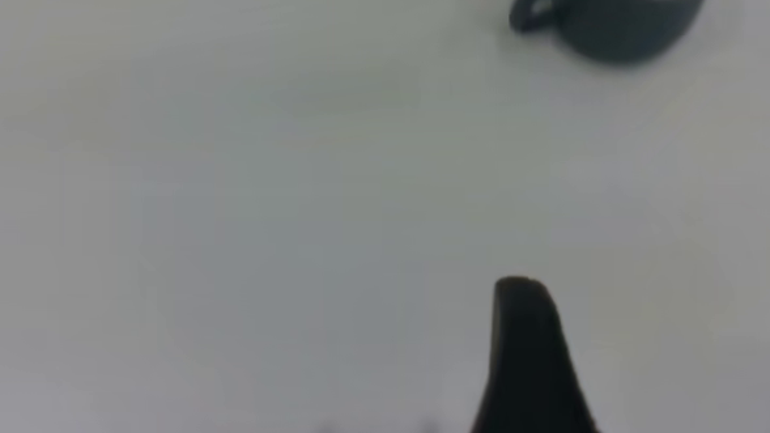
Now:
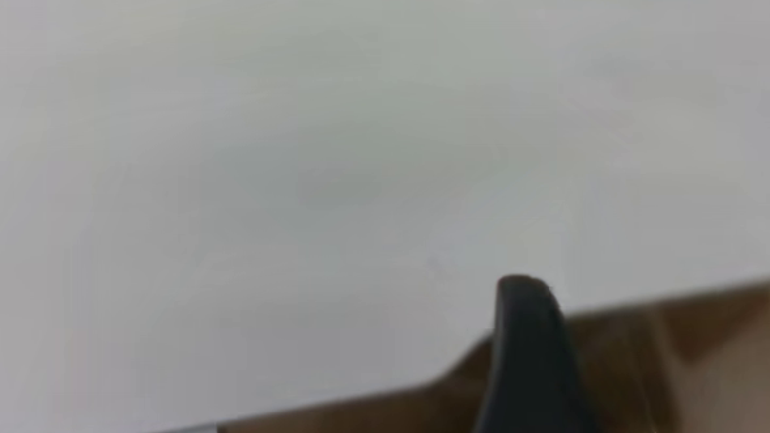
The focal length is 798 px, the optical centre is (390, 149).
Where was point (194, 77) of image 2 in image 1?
[264, 173]
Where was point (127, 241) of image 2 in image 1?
[182, 344]
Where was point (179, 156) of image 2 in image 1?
[242, 258]
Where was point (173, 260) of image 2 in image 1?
[225, 371]
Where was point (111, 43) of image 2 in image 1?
[185, 128]
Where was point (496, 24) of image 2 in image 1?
[578, 147]
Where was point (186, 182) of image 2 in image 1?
[246, 287]
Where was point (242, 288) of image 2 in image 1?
[291, 409]
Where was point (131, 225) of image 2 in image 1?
[187, 327]
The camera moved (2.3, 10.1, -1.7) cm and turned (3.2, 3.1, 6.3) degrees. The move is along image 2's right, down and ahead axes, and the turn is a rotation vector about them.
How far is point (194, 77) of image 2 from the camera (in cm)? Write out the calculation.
Same point in image 1: (264, 173)
Lens distortion: small
Without the rotation = (264, 173) rotated by (-3.2, -3.1, -6.3) degrees = (225, 234)
Shift in y = 234 - 77 = 157 px
Pixels from centre = 234 - 149 = 85 px
Depth = (focal length · move down - pixels from centre · move ahead) / shift = (798 · 10.1 - 85 · (-1.7)) / 157 = (8059.8 - (-144.5)) / 157 = 8204.3 / 157 = 52.3 cm
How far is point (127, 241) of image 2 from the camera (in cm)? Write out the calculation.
Same point in image 1: (182, 344)
Lens distortion: small
Without the rotation = (182, 344) rotated by (-3.2, -3.1, -6.3) degrees = (157, 420)
Shift in y = 420 - 241 = 179 px
Pixels from centre = 420 - 149 = 271 px
Depth = (focal length · move down - pixels from centre · move ahead) / shift = (798 · 10.1 - 271 · (-1.7)) / 179 = (8059.8 - (-460.7)) / 179 = 8520.5 / 179 = 47.6 cm
